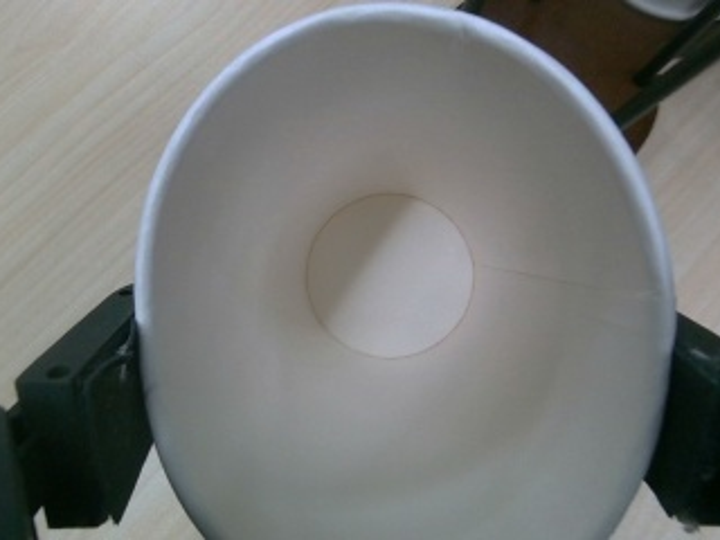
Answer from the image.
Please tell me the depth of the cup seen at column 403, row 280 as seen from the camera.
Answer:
around 5.9 in
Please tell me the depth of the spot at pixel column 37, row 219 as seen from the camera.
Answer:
around 8.6 in
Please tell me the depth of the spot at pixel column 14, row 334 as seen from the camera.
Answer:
around 8.3 in
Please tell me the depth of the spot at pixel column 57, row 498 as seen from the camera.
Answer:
around 2.5 in
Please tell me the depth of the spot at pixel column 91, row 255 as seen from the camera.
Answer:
around 8.6 in
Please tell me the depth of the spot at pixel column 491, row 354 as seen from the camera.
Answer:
around 4.5 in
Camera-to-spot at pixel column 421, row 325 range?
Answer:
around 5.9 in
